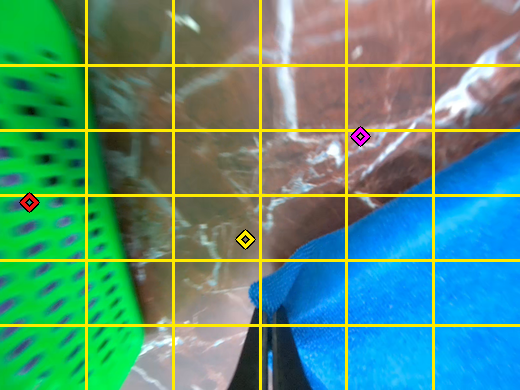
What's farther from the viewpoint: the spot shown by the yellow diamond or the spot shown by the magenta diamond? the spot shown by the yellow diamond
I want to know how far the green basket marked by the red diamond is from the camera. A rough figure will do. 0.08 meters
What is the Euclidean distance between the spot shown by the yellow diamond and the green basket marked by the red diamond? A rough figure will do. 0.08 meters
